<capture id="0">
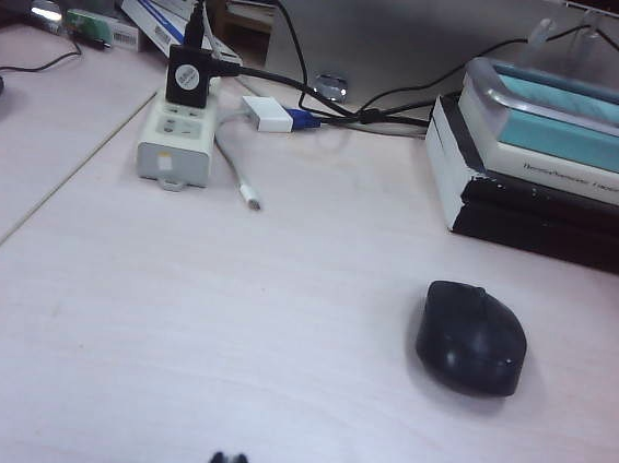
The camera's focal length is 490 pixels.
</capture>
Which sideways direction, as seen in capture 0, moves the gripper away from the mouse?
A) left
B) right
A) left
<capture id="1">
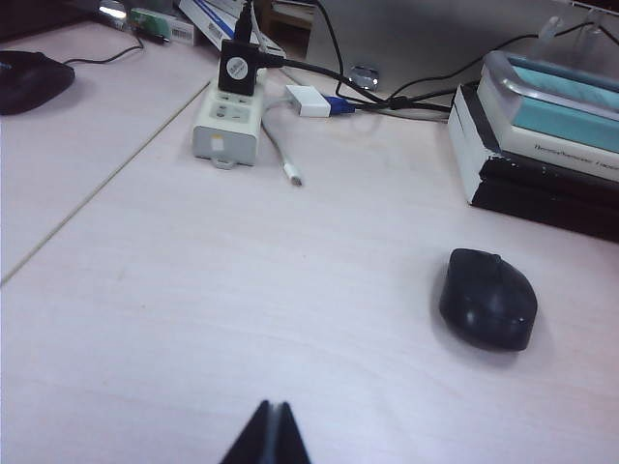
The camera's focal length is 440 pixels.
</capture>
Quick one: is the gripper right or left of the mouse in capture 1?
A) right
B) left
B) left
